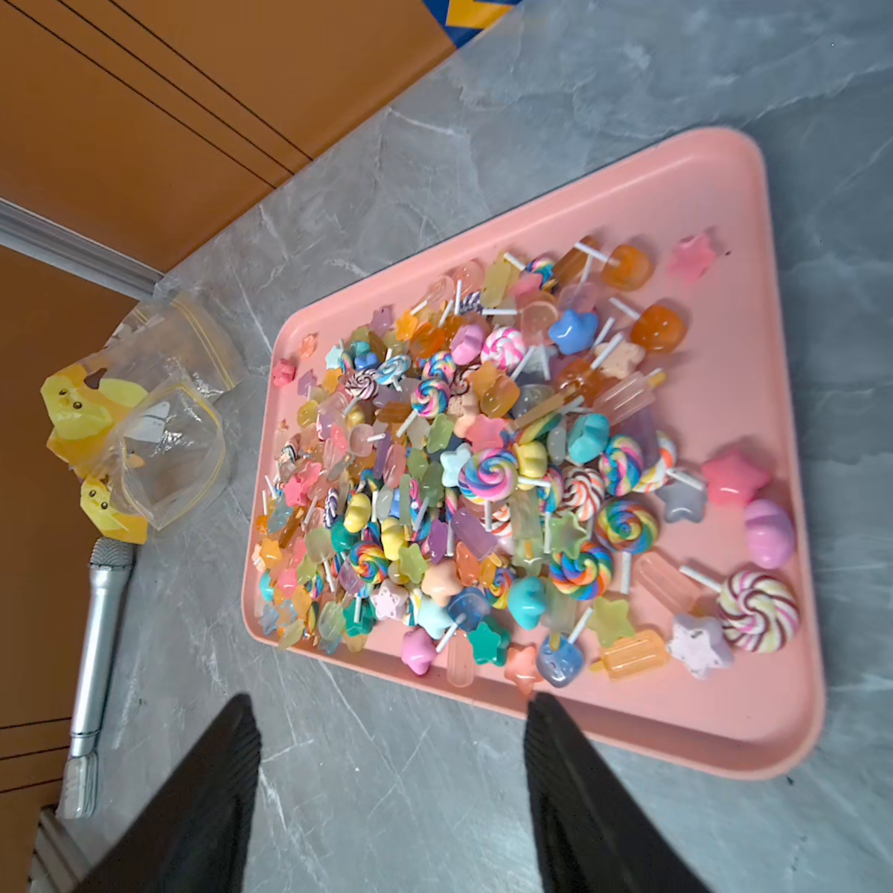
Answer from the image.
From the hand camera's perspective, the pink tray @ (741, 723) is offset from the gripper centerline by 9.4 centimetres down.
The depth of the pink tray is 19.6 centimetres.
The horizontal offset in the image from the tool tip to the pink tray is 13.7 centimetres right.
